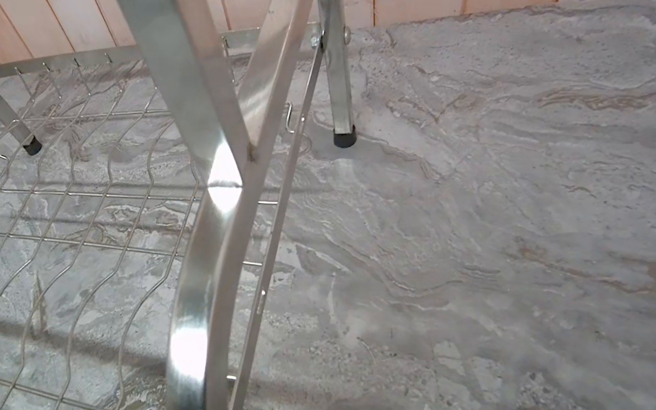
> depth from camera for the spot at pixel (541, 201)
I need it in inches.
about 11 in
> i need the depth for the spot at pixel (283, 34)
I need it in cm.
about 15 cm
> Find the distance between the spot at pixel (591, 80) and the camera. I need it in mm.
about 333 mm
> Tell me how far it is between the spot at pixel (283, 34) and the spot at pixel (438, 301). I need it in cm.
about 16 cm
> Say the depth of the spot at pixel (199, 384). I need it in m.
about 0.09 m
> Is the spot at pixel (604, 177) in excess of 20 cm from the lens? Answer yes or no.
yes
